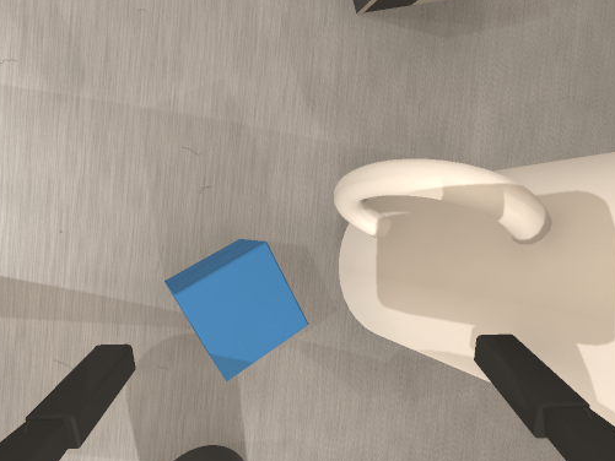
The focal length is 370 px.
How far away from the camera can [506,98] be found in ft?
0.76

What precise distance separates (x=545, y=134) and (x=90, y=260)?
266 millimetres

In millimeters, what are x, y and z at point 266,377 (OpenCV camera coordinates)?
(-18, 66, 164)

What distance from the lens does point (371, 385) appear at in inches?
7.45

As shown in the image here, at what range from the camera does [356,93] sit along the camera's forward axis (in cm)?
18.4

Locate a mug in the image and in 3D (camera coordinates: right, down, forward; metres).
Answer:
(537, 272), at (0.057, 0.011, 0.095)

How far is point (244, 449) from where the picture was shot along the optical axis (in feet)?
0.52

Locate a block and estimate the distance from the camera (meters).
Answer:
(238, 304), 0.123 meters

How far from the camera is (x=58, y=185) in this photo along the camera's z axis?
0.426 ft

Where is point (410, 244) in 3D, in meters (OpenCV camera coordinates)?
(0.037, 0.006, 0.138)

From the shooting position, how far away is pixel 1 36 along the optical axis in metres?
0.12

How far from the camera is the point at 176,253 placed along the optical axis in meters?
0.15

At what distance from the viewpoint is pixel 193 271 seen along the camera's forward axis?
136mm

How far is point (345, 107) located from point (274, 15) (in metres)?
0.05

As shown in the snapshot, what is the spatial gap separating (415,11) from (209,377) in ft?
0.67

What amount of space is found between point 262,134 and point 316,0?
0.07 metres
